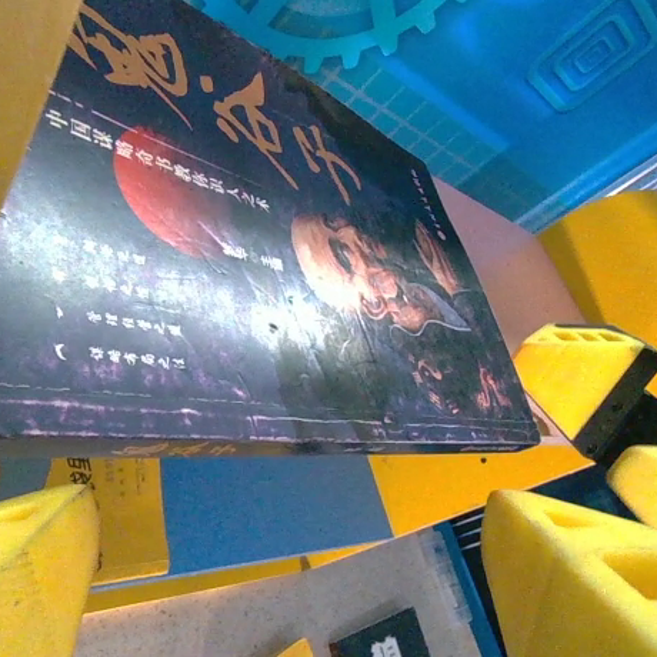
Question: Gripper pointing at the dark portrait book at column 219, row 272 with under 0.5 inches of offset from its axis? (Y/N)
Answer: N.

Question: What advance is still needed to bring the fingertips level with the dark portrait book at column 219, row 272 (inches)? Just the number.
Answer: 2.4

